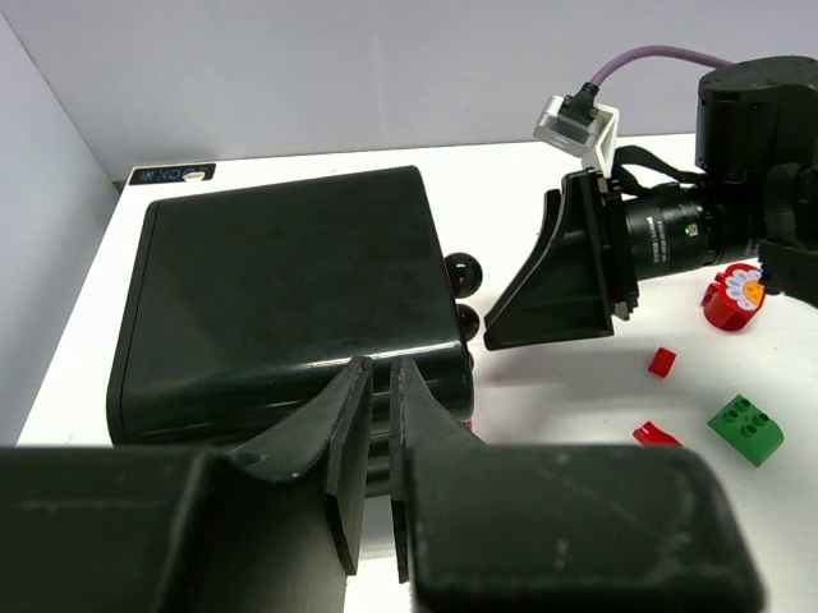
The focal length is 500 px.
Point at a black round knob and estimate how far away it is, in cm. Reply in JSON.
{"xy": [464, 268], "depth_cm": 32.7}
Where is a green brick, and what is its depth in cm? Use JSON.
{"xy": [745, 427], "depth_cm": 39.7}
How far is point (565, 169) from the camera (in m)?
0.62
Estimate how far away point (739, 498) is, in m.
0.39
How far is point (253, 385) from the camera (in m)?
0.26
